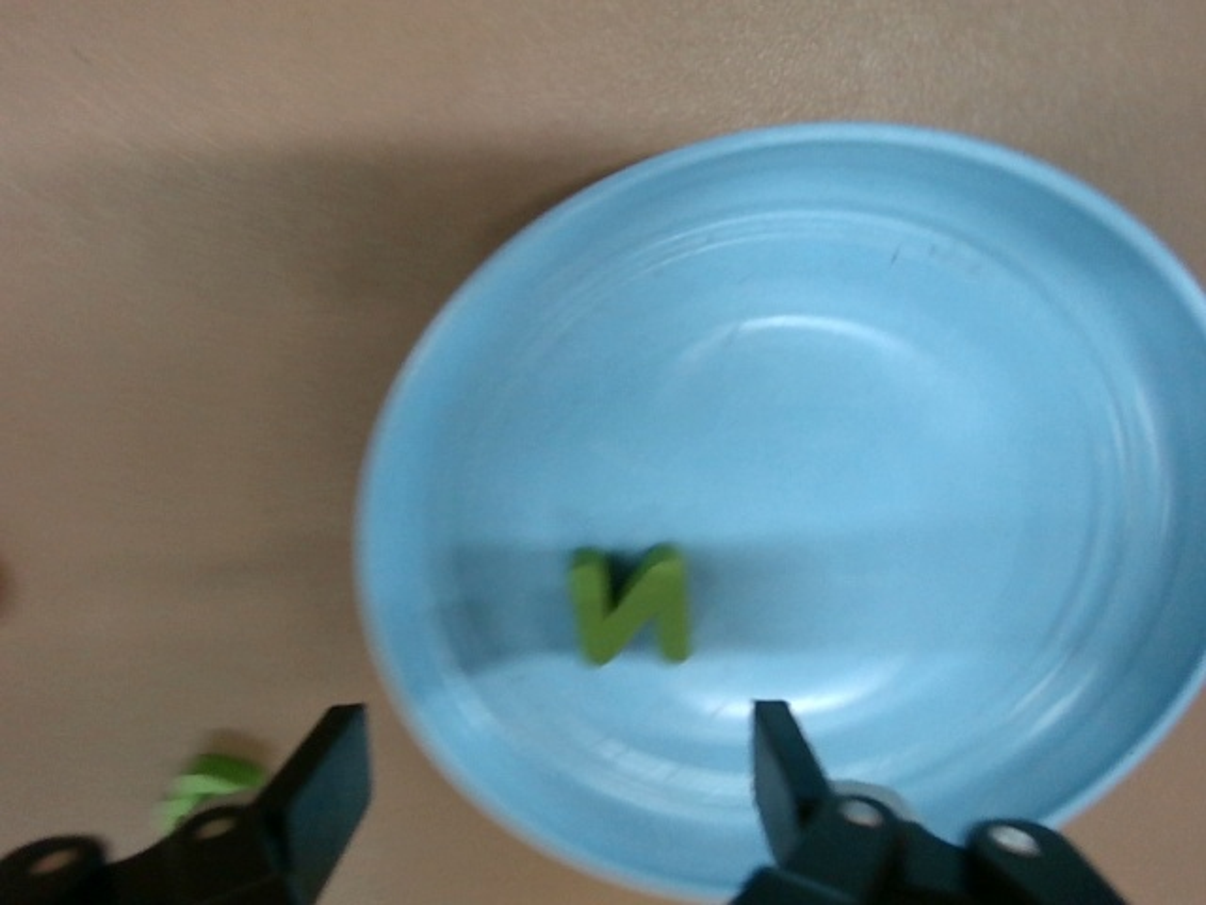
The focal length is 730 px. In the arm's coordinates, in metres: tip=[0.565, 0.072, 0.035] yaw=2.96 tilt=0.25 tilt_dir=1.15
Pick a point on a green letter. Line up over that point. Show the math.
Green letter: pixel (654, 594)
Going straight down, the gripper lands at: (573, 633)
Offset right in the image ≈ 0.022 m
Offset up in the image ≈ 0.017 m
Image right, in the arm's axes = (cos(yaw), sin(yaw)) = (cos(2.96), sin(2.96)) = (-0.984, 0.181)
Image up, in the arm's axes = (-sin(yaw), cos(yaw)) = (-0.181, -0.984)
Move = offset right × image right + offset up × image up = 0.022 × (-0.984, 0.181) + 0.017 × (-0.181, -0.984) = (-0.025, -0.013) m
Target = tip + move = (0.565, 0.072) + (-0.025, -0.013) = (0.540, 0.059) m
Distance to move = √((-0.025)² + (-0.013)²) = 0.028 m
Lined up to begin with (within 0.02 m)? 0.028 ≥ 0.02, so no
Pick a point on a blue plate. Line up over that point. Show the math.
Blue plate: pixel (877, 366)
Going straight down, the gripper lands at: (573, 633)
Offset right in the image ≈ 0.072 m
Offset up in the image ≈ 0.073 m
Image right, in the arm's axes = (cos(yaw), sin(yaw)) = (cos(2.96), sin(2.96)) = (-0.984, 0.181)
Image up, in the arm's axes = (-sin(yaw), cos(yaw)) = (-0.181, -0.984)
Move = offset right × image right + offset up × image up = 0.072 × (-0.984, 0.181) + 0.073 × (-0.181, -0.984) = (-0.084, -0.059) m
Target = tip + move = (0.565, 0.072) + (-0.084, -0.059) = (0.481, 0.013) m
Distance to move = √((-0.084)² + (-0.059)²) = 0.103 m
Lined up to begin with (within 0.02 m)? 0.103 ≥ 0.02, so no
